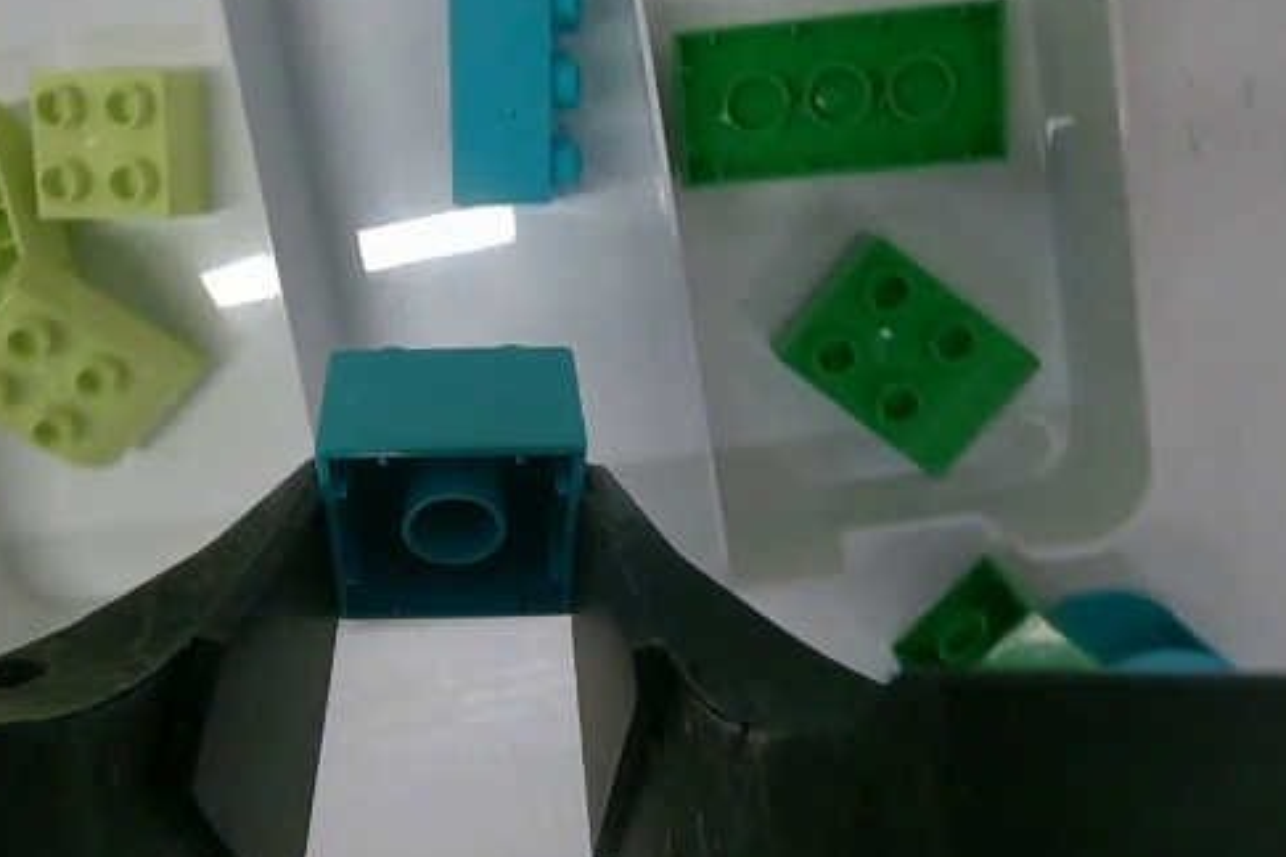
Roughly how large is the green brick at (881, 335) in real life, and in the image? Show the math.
True span ≈ 4.4 cm
Edge pixels: (818, 286), (990, 422)
Span in the image = √((990 - 818)² + (422 - 286)²) = 219 px
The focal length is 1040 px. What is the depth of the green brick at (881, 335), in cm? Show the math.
Depth = focal length × true span / span in the image = 1040 × 4.4 / 219 = 20.9 cm
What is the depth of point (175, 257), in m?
0.246
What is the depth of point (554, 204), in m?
0.231
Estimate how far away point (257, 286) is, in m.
0.244
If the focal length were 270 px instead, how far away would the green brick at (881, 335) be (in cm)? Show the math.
Depth = focal length × true span / span in the image = 270 × 4.4 / 219 = 5.4 cm
